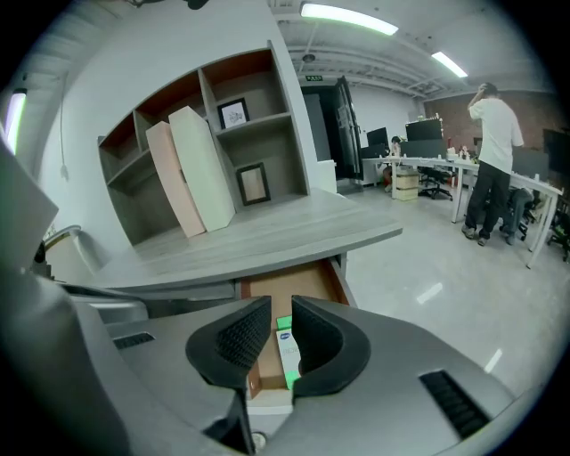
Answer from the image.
Where in the image can you see any box? If it isn't there, say "not visible".
=> (x=285, y=352)
Tell me the distance between the camera and the spot at (x=169, y=206). I need it in centimetres.
=> 53.3 cm
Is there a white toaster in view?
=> No
Give a pixel on the drawer, and its distance along the optical axis in centimetres. If it isn't there, say "not visible".
=> (x=336, y=278), 22.9 cm
How far does the camera sit from the spot at (x=392, y=136) (centimetres)?
=> 246.3 cm
